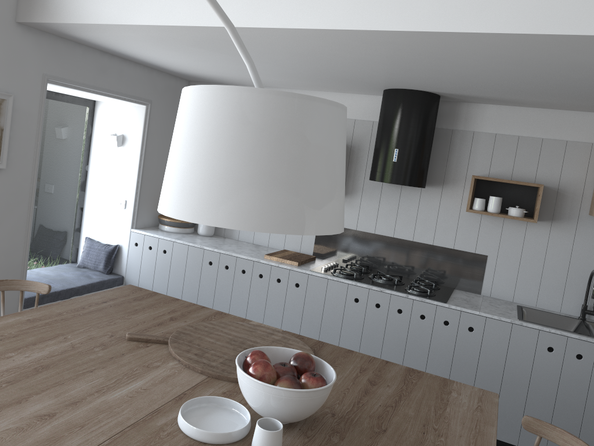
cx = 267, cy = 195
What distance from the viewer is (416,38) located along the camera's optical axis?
2.26 m

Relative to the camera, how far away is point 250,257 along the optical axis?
3.99 m

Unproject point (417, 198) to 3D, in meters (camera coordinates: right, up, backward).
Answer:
(1.17, -0.03, -4.00)

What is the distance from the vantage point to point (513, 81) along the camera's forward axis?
2.87m

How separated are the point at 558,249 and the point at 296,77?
2.23 m

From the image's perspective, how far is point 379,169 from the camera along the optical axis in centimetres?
373

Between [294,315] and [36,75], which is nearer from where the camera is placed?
[36,75]

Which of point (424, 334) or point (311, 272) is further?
point (311, 272)

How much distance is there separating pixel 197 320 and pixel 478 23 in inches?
68.9

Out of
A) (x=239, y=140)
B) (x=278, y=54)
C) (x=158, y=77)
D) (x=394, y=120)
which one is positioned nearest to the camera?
(x=239, y=140)

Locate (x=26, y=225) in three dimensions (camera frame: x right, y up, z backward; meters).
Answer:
(-1.64, -0.20, -3.50)

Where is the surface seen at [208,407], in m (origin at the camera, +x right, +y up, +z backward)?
(-0.18, -0.66, -1.59)

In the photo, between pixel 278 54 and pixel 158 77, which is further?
pixel 158 77

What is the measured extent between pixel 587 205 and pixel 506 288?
792 millimetres

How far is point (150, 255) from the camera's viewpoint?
4405 mm

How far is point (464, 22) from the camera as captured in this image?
6.78 ft

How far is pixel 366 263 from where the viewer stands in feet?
13.7

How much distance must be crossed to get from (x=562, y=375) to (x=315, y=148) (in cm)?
288

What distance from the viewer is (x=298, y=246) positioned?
4.43 meters

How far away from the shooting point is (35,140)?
345 centimetres

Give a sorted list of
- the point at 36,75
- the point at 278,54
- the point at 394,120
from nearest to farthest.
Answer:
1. the point at 278,54
2. the point at 36,75
3. the point at 394,120

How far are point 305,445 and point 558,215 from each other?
293 centimetres

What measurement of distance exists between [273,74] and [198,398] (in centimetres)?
269
